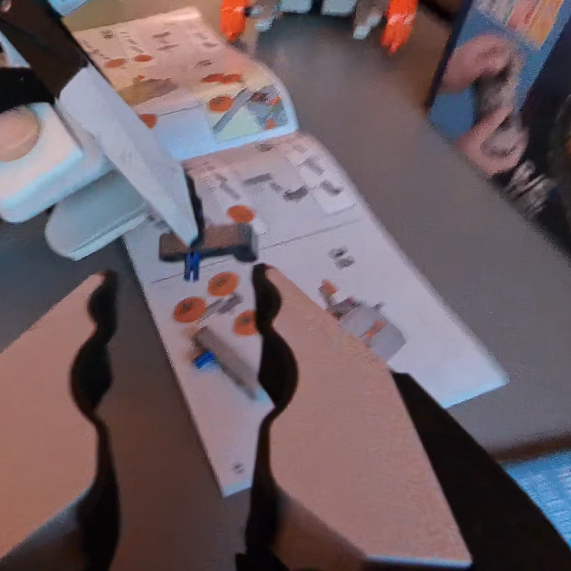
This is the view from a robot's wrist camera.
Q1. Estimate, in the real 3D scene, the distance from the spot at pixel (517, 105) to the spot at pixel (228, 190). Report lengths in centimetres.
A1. My estimate is 14.6 cm.

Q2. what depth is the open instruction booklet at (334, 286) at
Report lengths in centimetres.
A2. The camera is 24.2 cm from the open instruction booklet at (334, 286).

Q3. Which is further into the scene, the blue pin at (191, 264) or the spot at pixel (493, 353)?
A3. My answer is the spot at pixel (493, 353).

